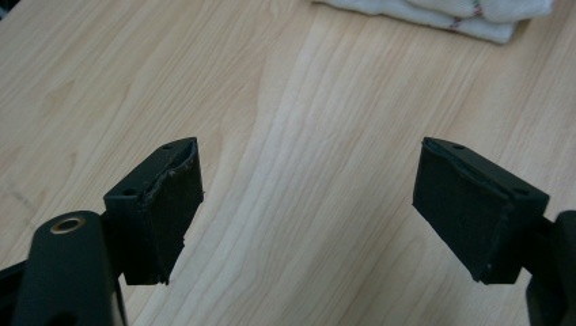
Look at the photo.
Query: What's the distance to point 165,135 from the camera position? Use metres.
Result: I'd say 0.199 m.
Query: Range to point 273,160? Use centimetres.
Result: Its depth is about 17.0 cm.
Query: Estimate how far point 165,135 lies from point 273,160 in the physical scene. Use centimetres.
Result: Looks like 8.3 cm.
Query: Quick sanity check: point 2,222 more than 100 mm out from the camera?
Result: Yes
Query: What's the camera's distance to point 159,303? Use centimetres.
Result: 15.5 cm, roughly.
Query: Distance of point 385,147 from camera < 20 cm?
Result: Yes
